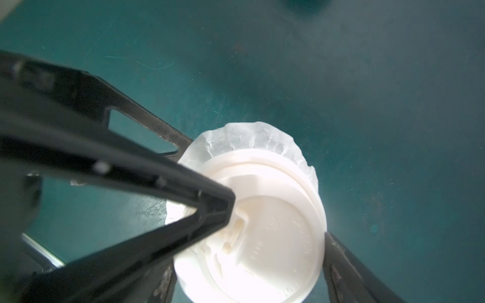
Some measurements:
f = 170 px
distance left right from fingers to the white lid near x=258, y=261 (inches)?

0.3 in right

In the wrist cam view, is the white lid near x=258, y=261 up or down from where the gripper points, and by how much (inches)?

0.3 in down

